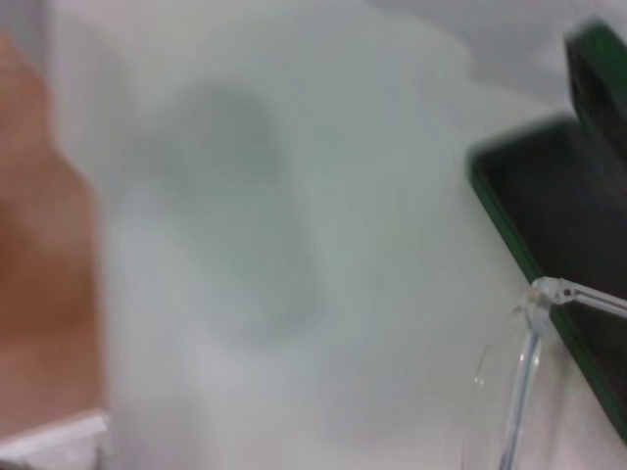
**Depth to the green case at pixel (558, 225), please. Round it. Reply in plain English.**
Looking through the camera, the green case at pixel (558, 225) is about 30 cm away.

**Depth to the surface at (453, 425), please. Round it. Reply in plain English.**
Looking through the camera, the surface at (453, 425) is about 28 cm away.

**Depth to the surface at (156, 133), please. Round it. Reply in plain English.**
Looking through the camera, the surface at (156, 133) is about 40 cm away.

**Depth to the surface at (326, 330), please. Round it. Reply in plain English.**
Looking through the camera, the surface at (326, 330) is about 31 cm away.

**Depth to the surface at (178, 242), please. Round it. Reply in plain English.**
Looking through the camera, the surface at (178, 242) is about 35 cm away.

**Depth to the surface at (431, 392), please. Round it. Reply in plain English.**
Looking through the camera, the surface at (431, 392) is about 29 cm away.

